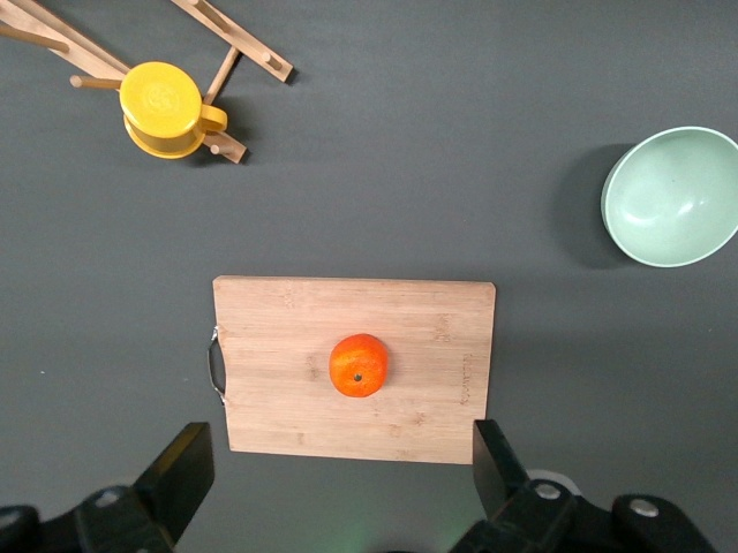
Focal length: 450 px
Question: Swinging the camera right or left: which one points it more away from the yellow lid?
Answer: right

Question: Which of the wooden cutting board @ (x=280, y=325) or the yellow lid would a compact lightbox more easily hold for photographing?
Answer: the yellow lid

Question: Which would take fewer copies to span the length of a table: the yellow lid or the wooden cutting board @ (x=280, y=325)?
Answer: the wooden cutting board

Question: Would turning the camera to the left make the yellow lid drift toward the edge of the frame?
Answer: no

